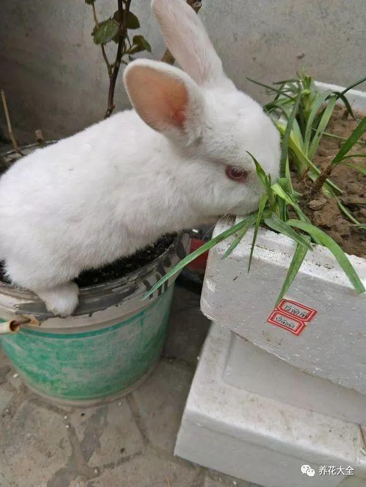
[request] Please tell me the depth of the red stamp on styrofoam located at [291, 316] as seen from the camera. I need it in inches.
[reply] 24.7in
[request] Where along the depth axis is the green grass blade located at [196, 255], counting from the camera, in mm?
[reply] 609mm
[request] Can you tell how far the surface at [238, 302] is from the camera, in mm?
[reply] 636mm
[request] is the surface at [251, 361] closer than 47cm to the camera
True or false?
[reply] False
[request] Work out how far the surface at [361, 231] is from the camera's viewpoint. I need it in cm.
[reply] 68.4cm
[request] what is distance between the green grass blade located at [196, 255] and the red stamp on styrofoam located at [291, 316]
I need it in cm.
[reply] 12.2cm
